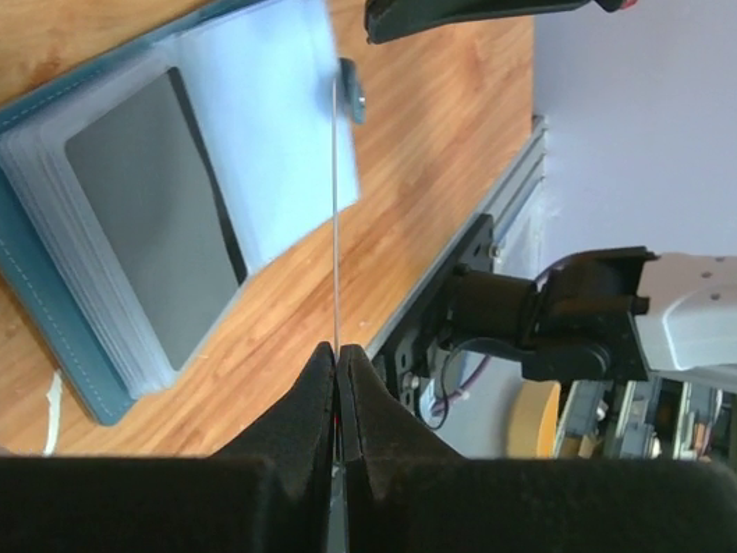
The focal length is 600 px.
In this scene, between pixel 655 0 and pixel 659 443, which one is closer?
pixel 655 0

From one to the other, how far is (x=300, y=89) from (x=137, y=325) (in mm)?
113

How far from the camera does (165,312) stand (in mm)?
191

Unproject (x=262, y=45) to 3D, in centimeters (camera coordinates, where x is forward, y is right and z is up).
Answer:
(21.6, -3.9, 8.4)

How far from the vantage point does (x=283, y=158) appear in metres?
0.242

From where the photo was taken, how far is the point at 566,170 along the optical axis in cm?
71.5

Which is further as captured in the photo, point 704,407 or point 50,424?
point 704,407

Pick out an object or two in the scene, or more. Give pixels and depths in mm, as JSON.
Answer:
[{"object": "dark credit card", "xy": [152, 212], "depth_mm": 180}]

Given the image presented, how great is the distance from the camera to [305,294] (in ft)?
0.984

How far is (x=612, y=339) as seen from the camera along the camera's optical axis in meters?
0.386

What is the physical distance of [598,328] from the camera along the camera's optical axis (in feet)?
1.272

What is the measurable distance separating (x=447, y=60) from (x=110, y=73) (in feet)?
0.944

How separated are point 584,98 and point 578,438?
4261 mm

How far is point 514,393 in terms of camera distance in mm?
767

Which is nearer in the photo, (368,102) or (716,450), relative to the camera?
(368,102)

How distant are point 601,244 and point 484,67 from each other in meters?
0.358

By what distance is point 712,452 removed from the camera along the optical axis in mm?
4171

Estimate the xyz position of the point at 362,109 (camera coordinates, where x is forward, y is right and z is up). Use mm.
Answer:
(253, -3, 70)
